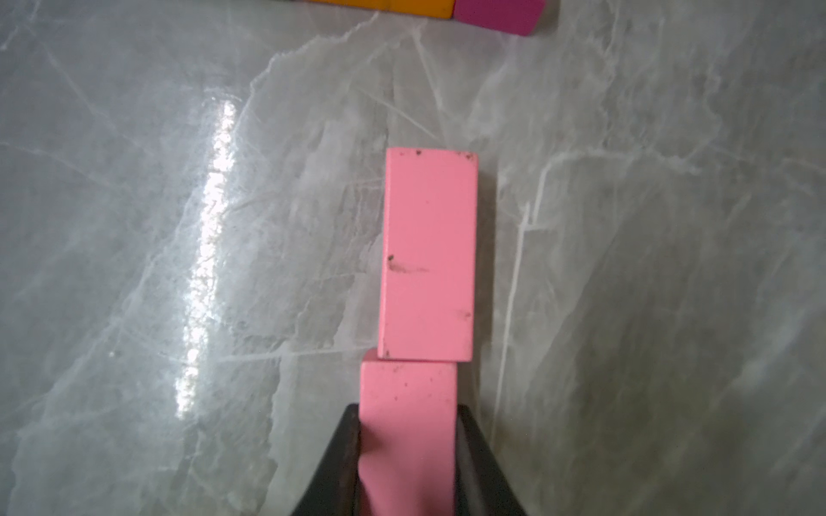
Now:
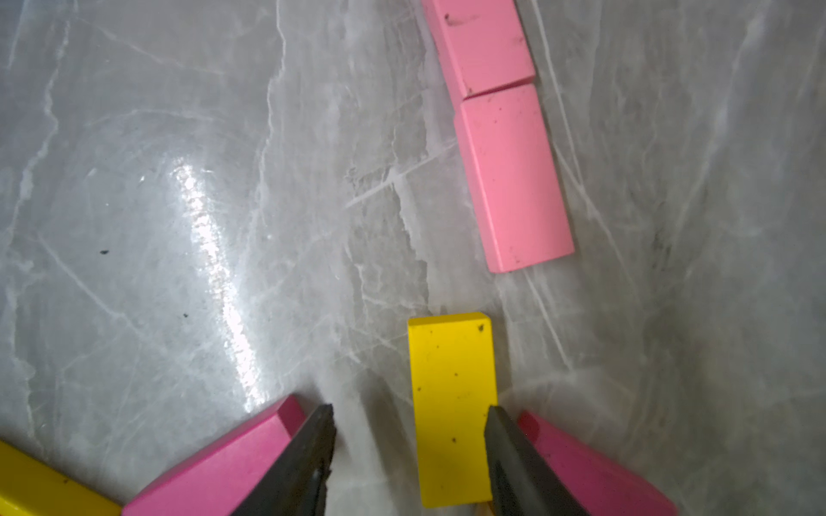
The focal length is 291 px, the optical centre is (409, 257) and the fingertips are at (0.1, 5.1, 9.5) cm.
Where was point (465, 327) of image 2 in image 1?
out of view
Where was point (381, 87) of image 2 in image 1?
[315, 248]
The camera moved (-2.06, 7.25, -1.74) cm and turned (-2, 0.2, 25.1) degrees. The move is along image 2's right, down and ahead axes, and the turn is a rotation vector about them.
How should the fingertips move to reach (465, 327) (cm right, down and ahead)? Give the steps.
Match in image 1: out of view, so can't triangulate
Depth by eye ≈ 10.2 cm
Right of the camera ≈ 1.9 cm
Down from the camera ≈ 2.3 cm
Offset = (right, down, depth) - fingertips = (1.9, 2.3, 10.2) - (0.1, 5.1, 9.5) = (1.8, -2.8, 0.7) cm
Would the fingertips close on that exact spot? no
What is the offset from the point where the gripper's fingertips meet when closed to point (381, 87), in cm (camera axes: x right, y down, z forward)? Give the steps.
Match in image 1: (315, 248)
Lens distortion: small
With the camera's turn undone = (315, 248) rotated by (2, -0.2, -25.1) degrees = (317, 279)
Shift in y = 279 - 87 = 192 px
Pixels from centre = 279 - 257 = 22 px
Depth = (focal length × move down - pixels from centre × move ahead) / shift = (291 × 7.25 - 22 × (-1.74)) / 192 = (2109.75 - (-38.28)) / 192 = 2148.03 / 192 = 11.2 cm
Right of the camera ≈ -1.1 cm
Down from the camera ≈ -6.1 cm
Offset = (right, down, depth) - fingertips = (-1.1, -6.1, 11.2) - (0.1, 5.1, 9.5) = (-1.2, -11.2, 1.7) cm
Would the fingertips close on that exact spot? no
